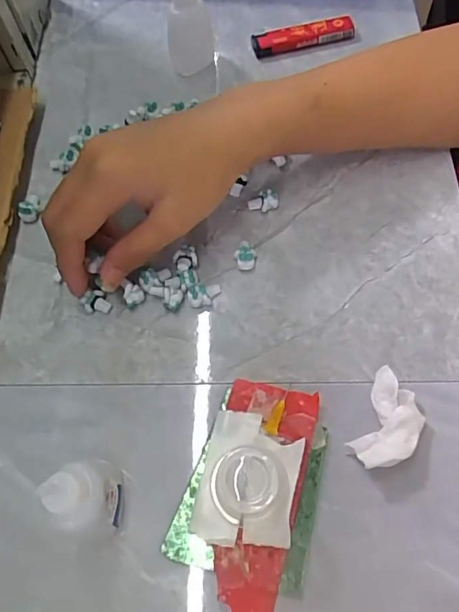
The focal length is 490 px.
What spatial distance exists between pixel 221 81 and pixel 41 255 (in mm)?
188

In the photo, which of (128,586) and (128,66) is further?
(128,66)

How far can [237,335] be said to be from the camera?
0.283 metres

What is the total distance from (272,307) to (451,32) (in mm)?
211

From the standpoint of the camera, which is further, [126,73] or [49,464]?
[126,73]

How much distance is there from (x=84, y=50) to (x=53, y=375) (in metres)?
0.266

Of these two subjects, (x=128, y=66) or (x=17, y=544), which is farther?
(x=128, y=66)

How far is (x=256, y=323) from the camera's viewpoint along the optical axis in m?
0.285

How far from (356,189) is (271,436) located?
6.71 inches

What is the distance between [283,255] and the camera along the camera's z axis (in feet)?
0.996

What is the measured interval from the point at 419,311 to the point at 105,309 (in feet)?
0.604

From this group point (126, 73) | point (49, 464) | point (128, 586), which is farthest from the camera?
point (126, 73)

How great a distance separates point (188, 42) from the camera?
14.03 inches

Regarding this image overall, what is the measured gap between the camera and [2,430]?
26.7 cm

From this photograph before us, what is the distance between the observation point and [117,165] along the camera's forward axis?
9.32 inches

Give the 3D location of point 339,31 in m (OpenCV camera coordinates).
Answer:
(0.085, -0.211, 0.371)

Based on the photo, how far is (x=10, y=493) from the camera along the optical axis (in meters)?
0.254

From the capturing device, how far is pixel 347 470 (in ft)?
0.817

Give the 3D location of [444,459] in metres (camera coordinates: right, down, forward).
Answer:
(0.109, 0.077, 0.250)

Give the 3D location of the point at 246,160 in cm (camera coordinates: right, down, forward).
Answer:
(1.0, -8.1, 26.8)

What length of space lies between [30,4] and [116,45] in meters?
0.070

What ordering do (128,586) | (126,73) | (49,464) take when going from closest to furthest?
(128,586) < (49,464) < (126,73)

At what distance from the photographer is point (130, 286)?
285 millimetres
